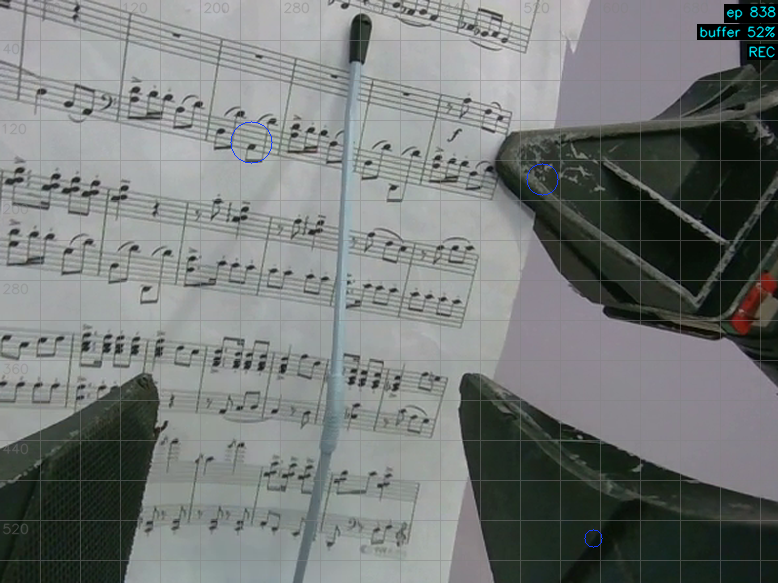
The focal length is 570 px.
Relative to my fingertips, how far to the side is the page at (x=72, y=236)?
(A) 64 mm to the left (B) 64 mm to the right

A

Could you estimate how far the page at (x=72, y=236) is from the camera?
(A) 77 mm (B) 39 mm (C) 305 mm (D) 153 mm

D

